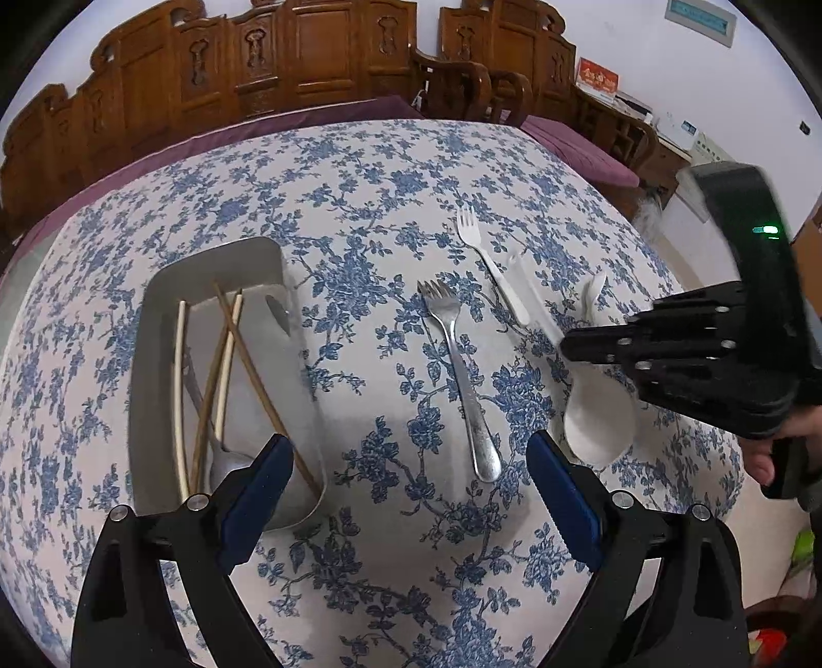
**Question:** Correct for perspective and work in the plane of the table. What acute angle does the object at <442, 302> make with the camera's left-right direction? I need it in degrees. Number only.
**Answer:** 76

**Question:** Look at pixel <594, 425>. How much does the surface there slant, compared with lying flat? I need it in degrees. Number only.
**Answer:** 57

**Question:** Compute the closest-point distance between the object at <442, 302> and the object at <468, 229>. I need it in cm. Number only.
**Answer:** 4.4

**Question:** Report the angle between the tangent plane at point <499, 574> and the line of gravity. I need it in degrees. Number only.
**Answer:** 90

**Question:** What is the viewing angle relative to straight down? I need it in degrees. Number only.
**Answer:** 34

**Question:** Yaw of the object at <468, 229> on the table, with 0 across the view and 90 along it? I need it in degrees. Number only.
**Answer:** 79

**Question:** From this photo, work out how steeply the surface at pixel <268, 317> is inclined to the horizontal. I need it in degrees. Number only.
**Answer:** 1

